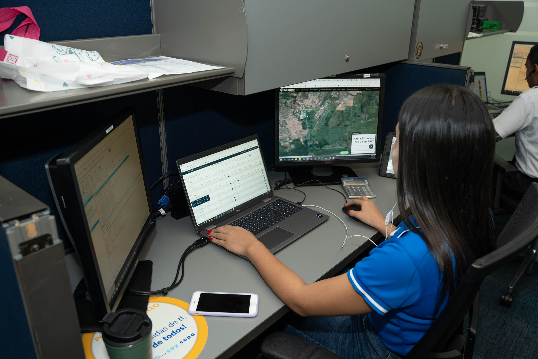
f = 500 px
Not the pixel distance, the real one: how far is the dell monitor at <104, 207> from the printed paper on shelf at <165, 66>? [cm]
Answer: 35.7 centimeters.
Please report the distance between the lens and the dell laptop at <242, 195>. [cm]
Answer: 139.7 centimeters.
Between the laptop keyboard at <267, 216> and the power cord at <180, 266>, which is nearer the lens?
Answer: The power cord.
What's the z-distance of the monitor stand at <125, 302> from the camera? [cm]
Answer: 106.1 centimeters.
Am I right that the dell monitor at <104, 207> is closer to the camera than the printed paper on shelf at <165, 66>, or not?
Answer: Yes.
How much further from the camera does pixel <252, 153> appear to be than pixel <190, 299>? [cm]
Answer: 35.5 centimeters.
